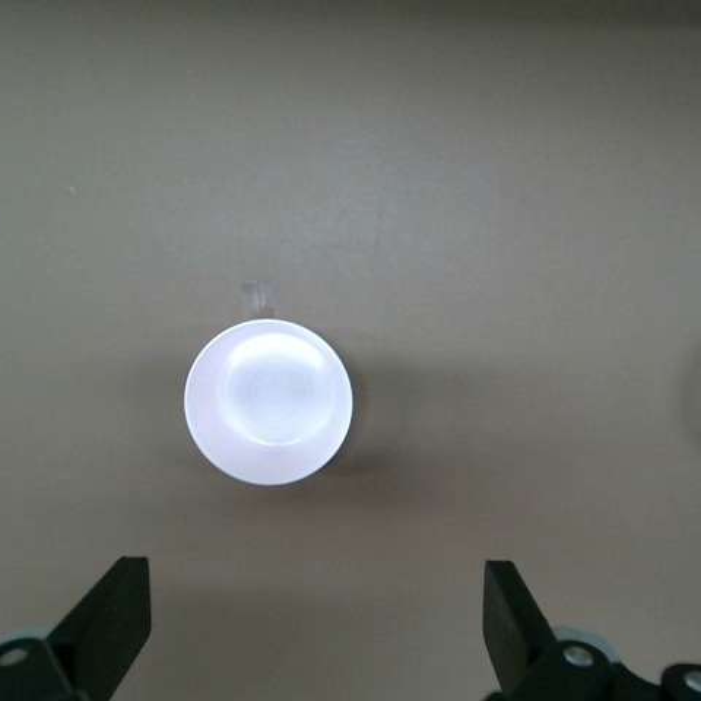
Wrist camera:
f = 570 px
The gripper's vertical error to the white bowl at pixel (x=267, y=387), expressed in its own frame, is 1.3 cm up.
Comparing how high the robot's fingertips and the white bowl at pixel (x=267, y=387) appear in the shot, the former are lower.
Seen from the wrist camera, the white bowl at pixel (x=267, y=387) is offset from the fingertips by 5.8 cm to the left.
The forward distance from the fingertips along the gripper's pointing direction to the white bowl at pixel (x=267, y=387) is 28.1 cm.
